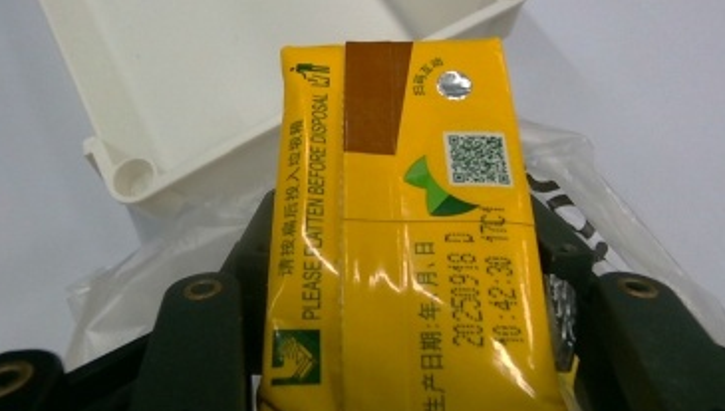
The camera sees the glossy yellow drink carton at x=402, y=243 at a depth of 0.072 meters.
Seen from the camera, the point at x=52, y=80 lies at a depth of 0.281 meters.
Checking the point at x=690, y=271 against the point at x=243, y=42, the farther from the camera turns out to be the point at x=243, y=42.
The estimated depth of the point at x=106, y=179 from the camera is 0.165 meters.
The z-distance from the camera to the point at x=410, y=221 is 0.073 meters.
